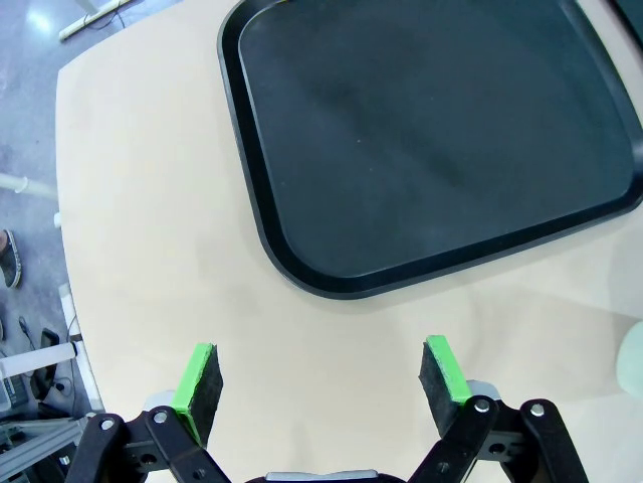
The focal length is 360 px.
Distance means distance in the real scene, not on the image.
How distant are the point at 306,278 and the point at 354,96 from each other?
0.445 ft

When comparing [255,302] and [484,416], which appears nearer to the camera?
[484,416]

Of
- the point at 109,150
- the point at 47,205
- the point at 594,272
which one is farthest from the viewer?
the point at 47,205

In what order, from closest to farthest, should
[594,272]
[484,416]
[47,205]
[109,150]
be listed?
[484,416] < [594,272] < [109,150] < [47,205]

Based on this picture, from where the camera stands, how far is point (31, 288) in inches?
47.42

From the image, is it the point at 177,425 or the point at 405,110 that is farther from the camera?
the point at 405,110

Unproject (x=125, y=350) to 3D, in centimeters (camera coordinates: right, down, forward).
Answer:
(-15.5, 8.1, 25.2)

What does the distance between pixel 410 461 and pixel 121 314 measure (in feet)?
0.815

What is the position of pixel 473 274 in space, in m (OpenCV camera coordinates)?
(0.106, 0.018, 0.240)

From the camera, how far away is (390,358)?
0.786ft

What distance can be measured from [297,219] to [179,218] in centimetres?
9.0

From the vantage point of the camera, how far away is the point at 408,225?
24.3 cm

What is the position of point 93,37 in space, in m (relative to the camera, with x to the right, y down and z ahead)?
(-1.070, -0.988, 1.271)

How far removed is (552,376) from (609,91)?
10.16 inches

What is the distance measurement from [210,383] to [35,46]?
2238 millimetres

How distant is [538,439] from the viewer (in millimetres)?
74

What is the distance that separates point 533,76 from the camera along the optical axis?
0.242 m

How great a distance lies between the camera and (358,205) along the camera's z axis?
0.246 m

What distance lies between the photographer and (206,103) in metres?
0.261

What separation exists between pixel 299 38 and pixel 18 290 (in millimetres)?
1675

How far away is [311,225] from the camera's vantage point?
0.247 metres

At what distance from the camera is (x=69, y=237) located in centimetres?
26.4
